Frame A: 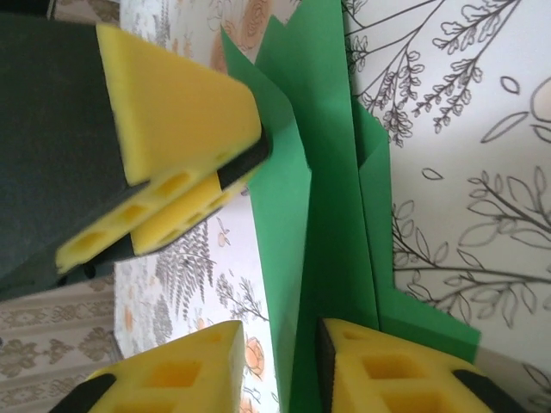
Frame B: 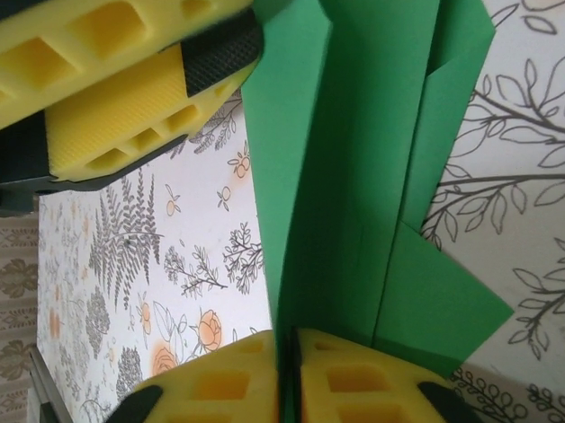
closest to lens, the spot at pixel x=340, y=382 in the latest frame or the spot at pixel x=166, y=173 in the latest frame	The spot at pixel x=340, y=382 in the latest frame
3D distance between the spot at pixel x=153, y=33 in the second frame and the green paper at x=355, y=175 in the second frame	5 cm
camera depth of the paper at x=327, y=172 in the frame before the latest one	11 cm
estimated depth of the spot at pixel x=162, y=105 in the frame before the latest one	7 cm
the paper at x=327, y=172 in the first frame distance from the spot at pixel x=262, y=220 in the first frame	4 cm
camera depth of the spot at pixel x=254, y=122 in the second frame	10 cm
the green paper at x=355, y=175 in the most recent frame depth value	9 cm
